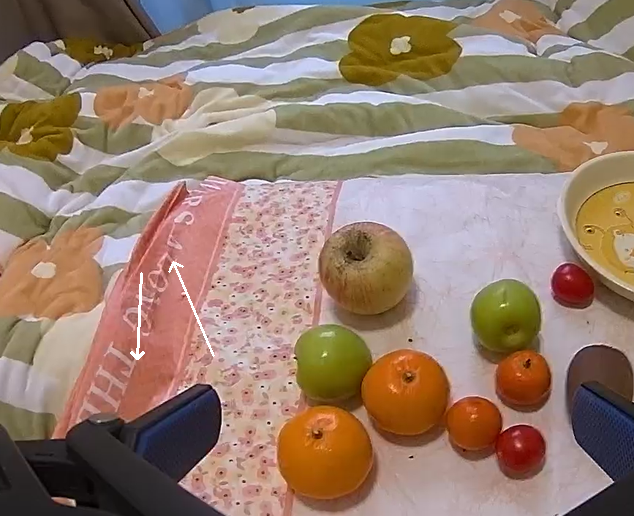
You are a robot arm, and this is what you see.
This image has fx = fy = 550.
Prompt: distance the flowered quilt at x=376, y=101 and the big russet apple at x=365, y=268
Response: roughly 65.7cm

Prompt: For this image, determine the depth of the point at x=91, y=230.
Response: It's roughly 93.8cm from the lens.

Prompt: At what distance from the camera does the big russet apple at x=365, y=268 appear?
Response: I'd estimate 40.1cm.

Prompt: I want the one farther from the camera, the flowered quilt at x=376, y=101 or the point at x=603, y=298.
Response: That's the flowered quilt at x=376, y=101.

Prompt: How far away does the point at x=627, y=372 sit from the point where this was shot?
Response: Roughly 32.0cm.

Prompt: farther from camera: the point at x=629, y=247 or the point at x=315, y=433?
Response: The point at x=629, y=247 is farther.

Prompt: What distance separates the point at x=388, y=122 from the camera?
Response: It's roughly 94.5cm from the lens.

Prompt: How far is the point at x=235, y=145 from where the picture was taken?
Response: About 99.3cm.

